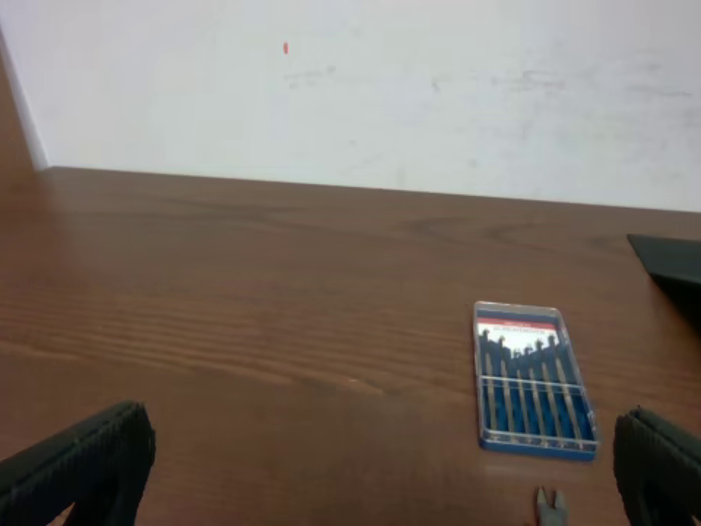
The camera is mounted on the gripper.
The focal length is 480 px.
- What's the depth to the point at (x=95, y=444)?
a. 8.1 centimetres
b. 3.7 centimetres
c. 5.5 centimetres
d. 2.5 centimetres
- a.
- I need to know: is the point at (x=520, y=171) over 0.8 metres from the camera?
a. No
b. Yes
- a.
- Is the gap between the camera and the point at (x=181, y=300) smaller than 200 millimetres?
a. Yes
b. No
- b.
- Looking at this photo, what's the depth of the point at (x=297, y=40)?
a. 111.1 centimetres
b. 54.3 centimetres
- b.
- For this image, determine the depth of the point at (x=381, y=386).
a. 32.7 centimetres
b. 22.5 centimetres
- a.
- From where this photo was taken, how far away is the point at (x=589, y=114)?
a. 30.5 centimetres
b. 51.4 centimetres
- b.
